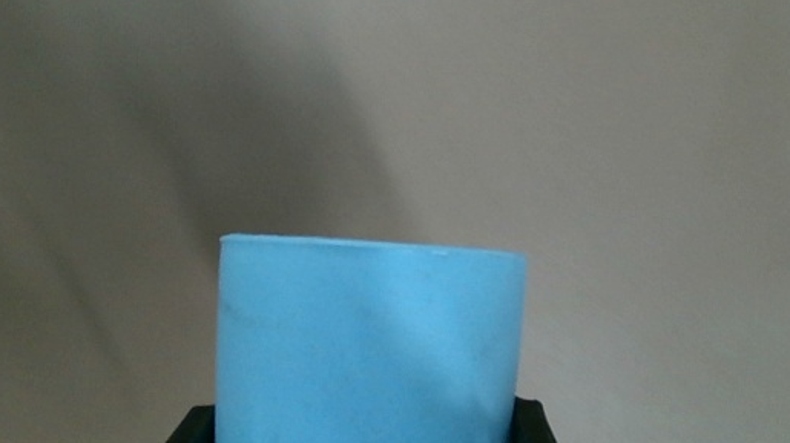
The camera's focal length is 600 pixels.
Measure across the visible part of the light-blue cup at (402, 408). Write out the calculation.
Real span ≈ 6.7 cm
Opposite edges: (217, 402), (511, 412)
Apparent span = √((511 − 217)² + (412 − 402)²) = 294 px
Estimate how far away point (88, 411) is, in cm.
32.3
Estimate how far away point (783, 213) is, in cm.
32.4
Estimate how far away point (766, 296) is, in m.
0.323
